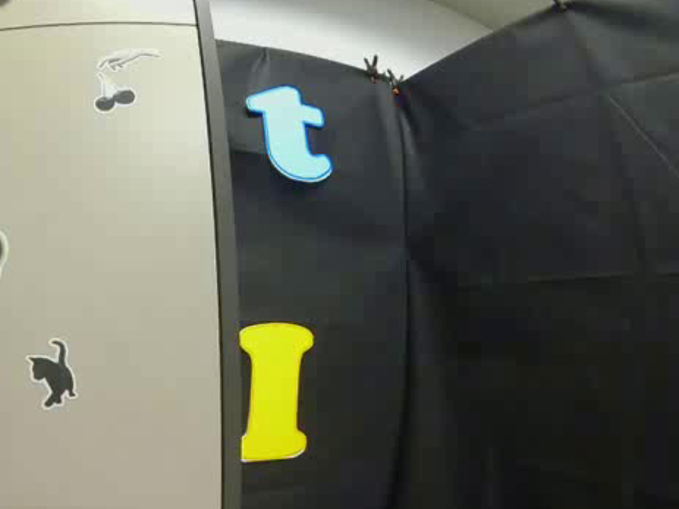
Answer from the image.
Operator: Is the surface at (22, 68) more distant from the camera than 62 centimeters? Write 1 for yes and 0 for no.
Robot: 0
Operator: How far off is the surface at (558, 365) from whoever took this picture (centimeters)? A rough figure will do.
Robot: I'd say 74 centimeters.
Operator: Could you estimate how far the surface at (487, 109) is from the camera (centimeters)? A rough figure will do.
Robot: 94 centimeters, roughly.
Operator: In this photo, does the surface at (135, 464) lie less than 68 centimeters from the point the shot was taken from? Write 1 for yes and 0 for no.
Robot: 1
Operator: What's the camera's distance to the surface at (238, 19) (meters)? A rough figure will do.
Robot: About 1.17 meters from the camera.
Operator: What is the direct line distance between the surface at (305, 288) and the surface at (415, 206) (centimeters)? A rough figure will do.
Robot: Just about 34 centimeters.
